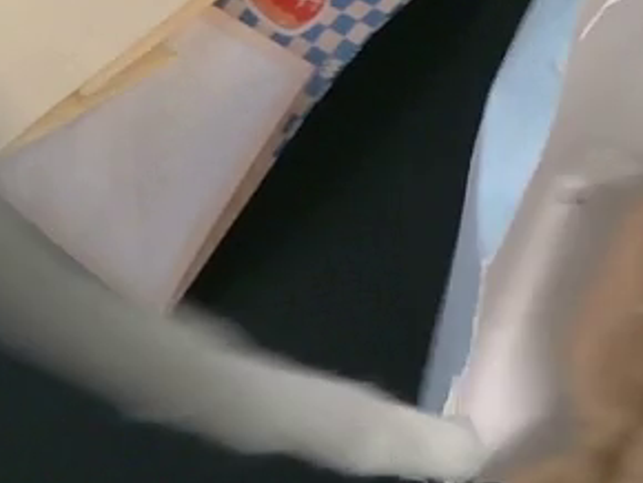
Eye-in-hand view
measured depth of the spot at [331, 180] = 0.457 metres.
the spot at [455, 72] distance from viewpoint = 0.464 metres.
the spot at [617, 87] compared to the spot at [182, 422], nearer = The spot at [617, 87].
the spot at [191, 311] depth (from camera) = 0.448 metres.
